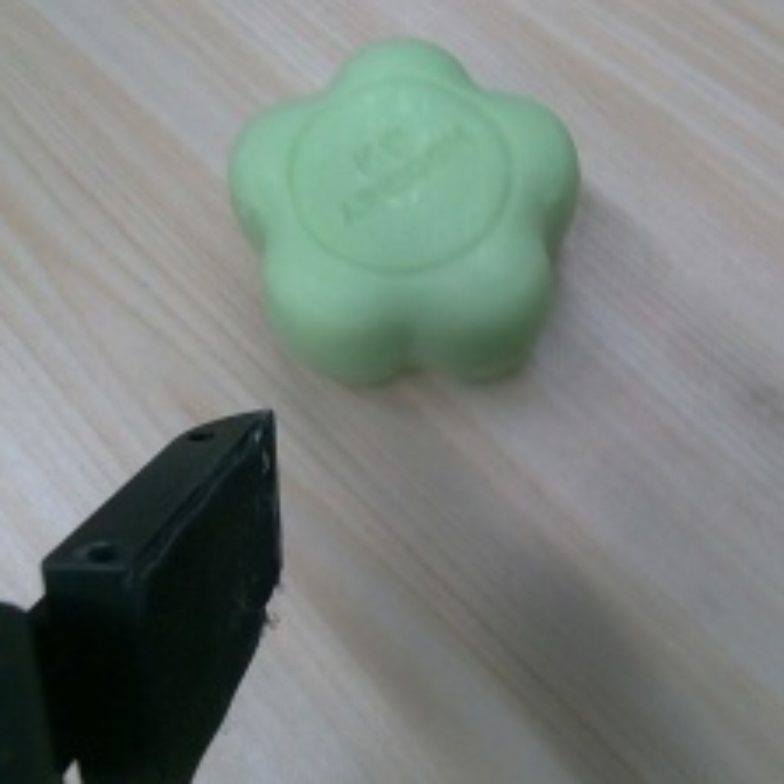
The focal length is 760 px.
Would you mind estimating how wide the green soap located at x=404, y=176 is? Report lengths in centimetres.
6.1 cm.
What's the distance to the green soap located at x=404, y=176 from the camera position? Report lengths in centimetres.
13.2 cm.
